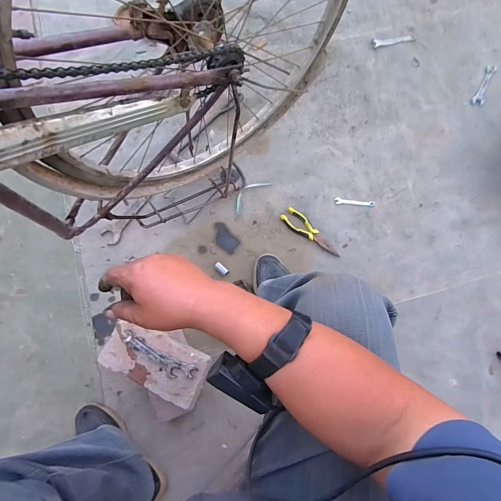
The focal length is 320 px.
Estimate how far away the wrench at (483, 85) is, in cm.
101.1
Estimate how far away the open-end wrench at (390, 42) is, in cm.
103.5
